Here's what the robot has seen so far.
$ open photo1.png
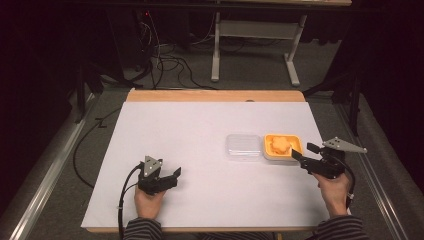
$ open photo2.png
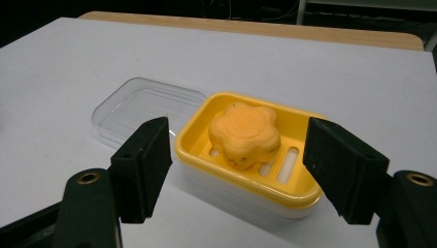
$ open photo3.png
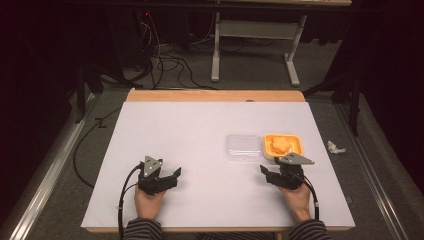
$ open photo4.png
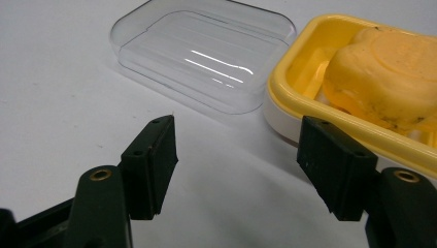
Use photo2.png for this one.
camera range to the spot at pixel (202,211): 20 centimetres
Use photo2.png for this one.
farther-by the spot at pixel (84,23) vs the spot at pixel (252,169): 34 centimetres
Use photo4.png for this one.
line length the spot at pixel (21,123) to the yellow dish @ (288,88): 17 centimetres
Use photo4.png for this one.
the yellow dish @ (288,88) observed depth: 11 centimetres
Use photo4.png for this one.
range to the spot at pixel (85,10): 23 centimetres
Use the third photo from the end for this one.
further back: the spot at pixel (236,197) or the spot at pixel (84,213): the spot at pixel (236,197)
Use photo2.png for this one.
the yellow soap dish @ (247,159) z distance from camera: 18 centimetres
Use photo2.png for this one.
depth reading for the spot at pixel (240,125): 19 centimetres
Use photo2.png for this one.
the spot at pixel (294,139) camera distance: 22 centimetres
